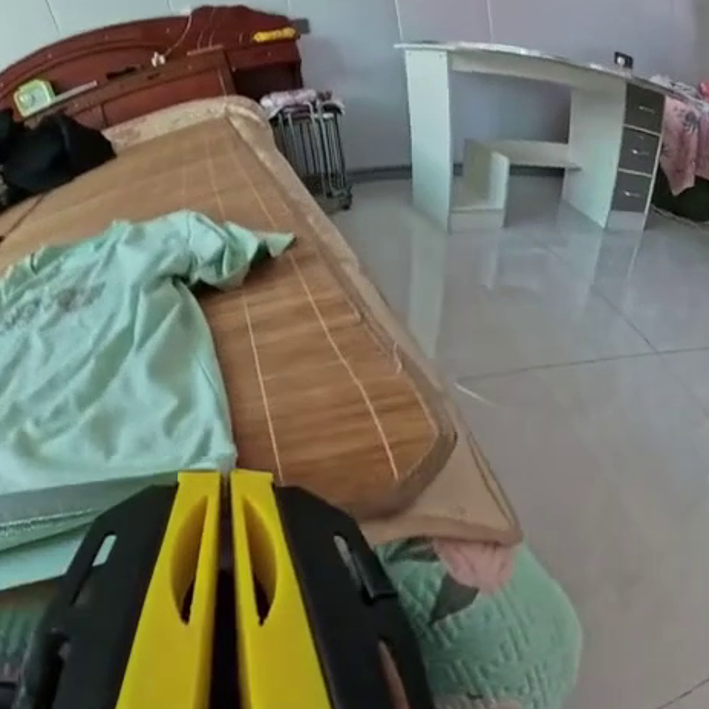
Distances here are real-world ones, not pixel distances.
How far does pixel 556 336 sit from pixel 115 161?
1775 mm

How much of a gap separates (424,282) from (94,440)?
1591mm

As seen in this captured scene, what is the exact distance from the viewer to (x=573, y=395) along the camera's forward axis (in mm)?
1291

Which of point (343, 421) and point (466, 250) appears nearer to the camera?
point (343, 421)

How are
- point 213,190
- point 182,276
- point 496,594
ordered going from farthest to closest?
point 213,190, point 182,276, point 496,594

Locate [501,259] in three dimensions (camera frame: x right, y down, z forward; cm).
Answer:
(65.0, -43.3, 193.0)

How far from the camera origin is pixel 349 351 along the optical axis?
1.277 feet

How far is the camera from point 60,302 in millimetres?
567

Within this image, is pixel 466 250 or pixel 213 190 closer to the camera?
pixel 213 190

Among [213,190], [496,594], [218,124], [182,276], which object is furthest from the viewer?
[218,124]

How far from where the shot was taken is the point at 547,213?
2.392m

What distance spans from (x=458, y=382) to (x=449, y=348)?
0.160m

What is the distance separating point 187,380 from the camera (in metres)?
0.361

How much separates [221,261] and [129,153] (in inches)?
60.11

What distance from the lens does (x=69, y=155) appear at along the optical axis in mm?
1523

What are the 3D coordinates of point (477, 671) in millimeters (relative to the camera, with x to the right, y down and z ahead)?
(116, 237, 283)

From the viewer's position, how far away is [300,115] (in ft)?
6.484

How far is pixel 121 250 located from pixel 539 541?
105.4 centimetres

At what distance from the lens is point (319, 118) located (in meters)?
2.010

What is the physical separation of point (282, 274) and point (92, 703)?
20.54 inches

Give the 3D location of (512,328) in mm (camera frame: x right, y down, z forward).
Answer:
(553, -111, 1537)

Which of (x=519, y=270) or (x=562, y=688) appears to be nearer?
(x=562, y=688)

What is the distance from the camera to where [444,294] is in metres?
1.700
